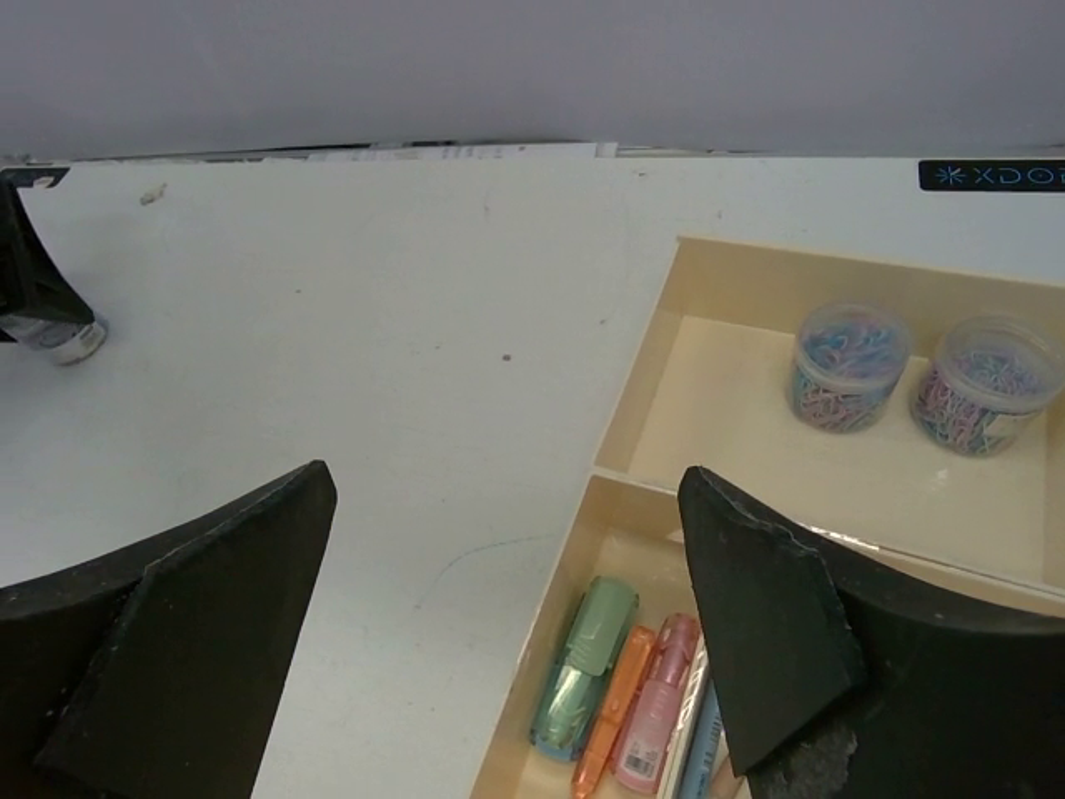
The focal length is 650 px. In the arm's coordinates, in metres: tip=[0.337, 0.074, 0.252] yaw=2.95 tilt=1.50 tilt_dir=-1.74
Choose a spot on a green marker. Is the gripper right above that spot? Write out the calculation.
Green marker: at (583, 666)
Going straight down, the gripper lands at: (609, 684)
Gap right in the picture: about -0.012 m
Gap up in the picture: about 0.007 m
Picture right, in the arm's axes = (cos(yaw), sin(yaw)) = (cos(2.95), sin(2.95)) = (-0.982, 0.190)
Picture up, in the arm's axes = (-sin(yaw), cos(yaw)) = (-0.190, -0.982)
Move = gap right * picture right + gap up * picture up = -0.012 * (-0.982, 0.190) + 0.007 * (-0.190, -0.982) = (0.010, -0.009) m
Target = tip + move = (0.337, 0.074) + (0.010, -0.009) = (0.347, 0.065) m
Length of the move = sqrt(0.010^2 + (-0.009)^2) = 0.013 m
Lined up (within 0.02 m)? 0.013 < 0.02, so yes
